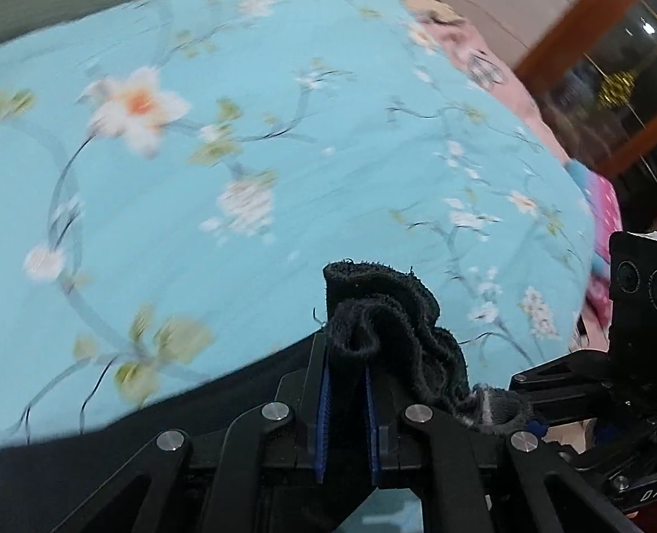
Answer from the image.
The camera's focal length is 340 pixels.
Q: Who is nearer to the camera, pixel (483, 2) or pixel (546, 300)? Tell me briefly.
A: Of pixel (483, 2) and pixel (546, 300), the shallower in depth is pixel (546, 300).
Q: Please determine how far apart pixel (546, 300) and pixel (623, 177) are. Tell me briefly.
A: Straight-line distance, pixel (546, 300) to pixel (623, 177): 2631 mm.
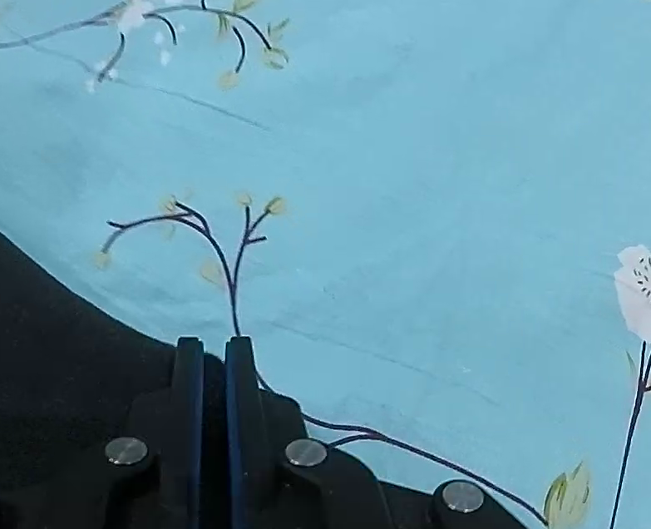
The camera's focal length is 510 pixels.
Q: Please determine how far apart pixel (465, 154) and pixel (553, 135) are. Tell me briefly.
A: Straight-line distance, pixel (465, 154) to pixel (553, 135): 26 mm.
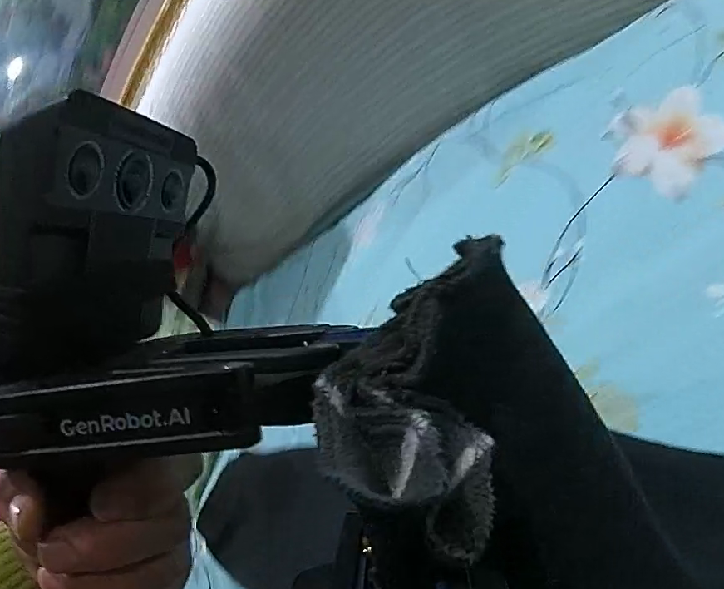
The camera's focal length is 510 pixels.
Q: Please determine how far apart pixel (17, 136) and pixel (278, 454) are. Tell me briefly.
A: Straight-line distance, pixel (17, 136) to pixel (278, 454): 414 mm.
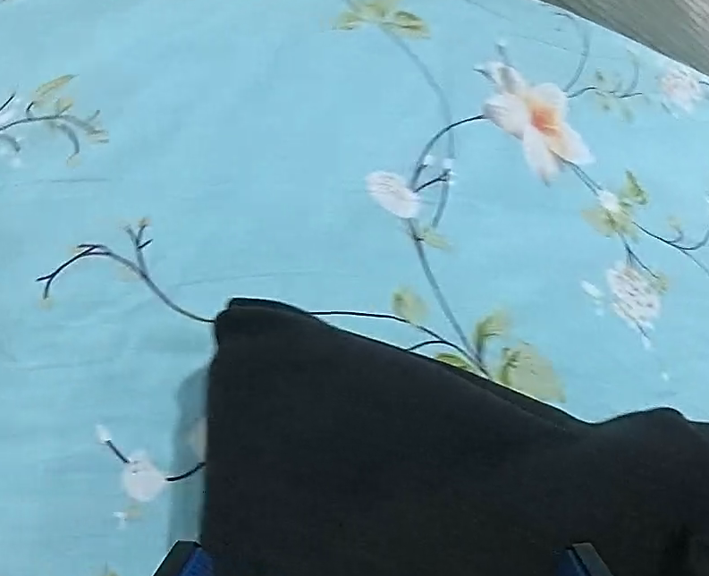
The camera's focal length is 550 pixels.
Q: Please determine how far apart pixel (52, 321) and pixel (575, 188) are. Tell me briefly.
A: Straight-line distance, pixel (52, 321) to pixel (575, 188): 348 mm.
